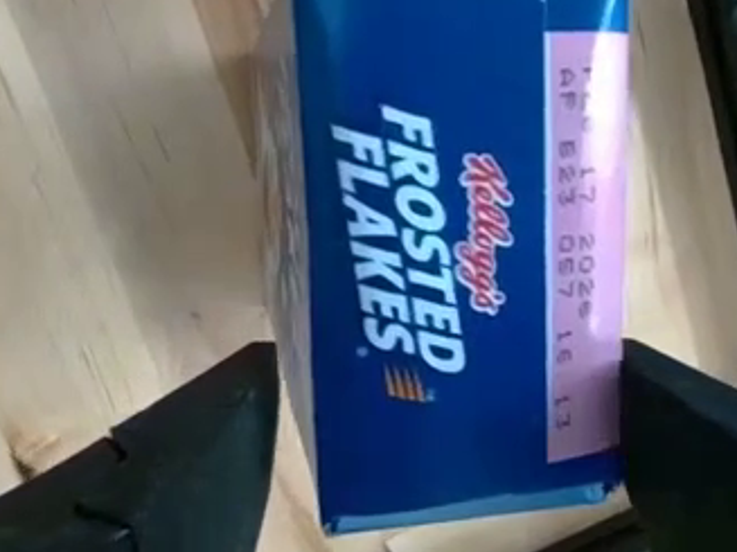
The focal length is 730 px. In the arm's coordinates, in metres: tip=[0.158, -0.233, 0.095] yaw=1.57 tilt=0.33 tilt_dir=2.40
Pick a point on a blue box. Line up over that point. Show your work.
Blue box: at (447, 334)
Where the gripper would land: (450, 369)
Gap right in the image ≈ -0.006 m
Gap up in the image ≈ 0.010 m
Image right, in the arm's axes = (cos(yaw), sin(yaw)) = (cos(1.57), sin(1.57)) = (0.001, 1.000)
Image up, in the arm's axes = (-sin(yaw), cos(yaw)) = (-1.000, 0.001)
Move = gap right × image right + gap up × image up = -0.006 × (0.001, 1.000) + 0.010 × (-1.000, 0.001) = (-0.010, -0.006) m
Goal = tip + move = (0.158, -0.233) + (-0.010, -0.006) = (0.148, -0.239) m
Distance to move = √((-0.010)² + (-0.006)²) = 0.012 m
Lined up already (within 0.02 m)? 0.012 < 0.02, so yes
